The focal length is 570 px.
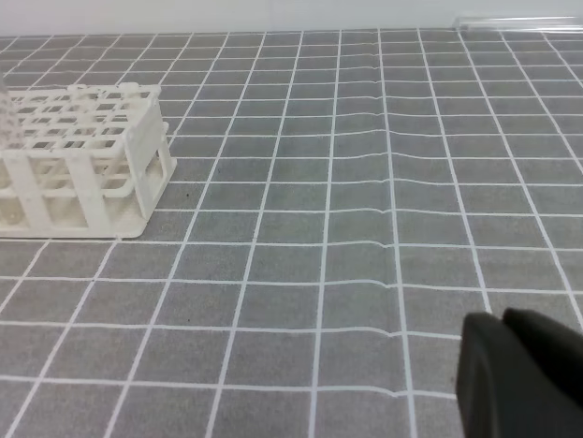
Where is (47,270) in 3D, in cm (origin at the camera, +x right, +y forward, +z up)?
(-15.5, 36.2, -3.3)

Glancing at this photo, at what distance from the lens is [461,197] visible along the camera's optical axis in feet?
1.349

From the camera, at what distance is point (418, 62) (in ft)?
2.067

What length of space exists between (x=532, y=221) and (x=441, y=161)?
0.094m

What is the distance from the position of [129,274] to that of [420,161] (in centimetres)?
24.1

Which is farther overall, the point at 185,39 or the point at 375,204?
the point at 185,39

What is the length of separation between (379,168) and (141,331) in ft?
0.744

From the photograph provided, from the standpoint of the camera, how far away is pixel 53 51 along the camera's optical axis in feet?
2.322

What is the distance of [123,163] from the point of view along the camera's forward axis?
37.2cm

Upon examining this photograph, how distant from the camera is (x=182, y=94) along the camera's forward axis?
58.6cm

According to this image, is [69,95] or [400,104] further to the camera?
[400,104]

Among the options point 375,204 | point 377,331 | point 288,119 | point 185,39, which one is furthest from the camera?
point 185,39

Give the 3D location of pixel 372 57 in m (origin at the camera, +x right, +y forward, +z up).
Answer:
(0.091, 0.649, 0.181)

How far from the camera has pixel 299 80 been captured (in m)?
0.604

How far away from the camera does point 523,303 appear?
1.055ft

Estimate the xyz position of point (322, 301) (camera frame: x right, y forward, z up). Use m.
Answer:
(0.018, 0.327, -0.048)

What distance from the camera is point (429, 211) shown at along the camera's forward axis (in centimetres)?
39.8

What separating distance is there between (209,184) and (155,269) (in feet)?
0.334

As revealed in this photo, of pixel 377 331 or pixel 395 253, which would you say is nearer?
pixel 377 331

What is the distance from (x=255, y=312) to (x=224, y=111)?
0.276 metres

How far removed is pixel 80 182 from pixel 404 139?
26.5 centimetres

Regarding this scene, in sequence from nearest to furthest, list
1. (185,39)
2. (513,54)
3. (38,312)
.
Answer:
(38,312) → (513,54) → (185,39)

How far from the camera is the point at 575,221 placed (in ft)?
1.254
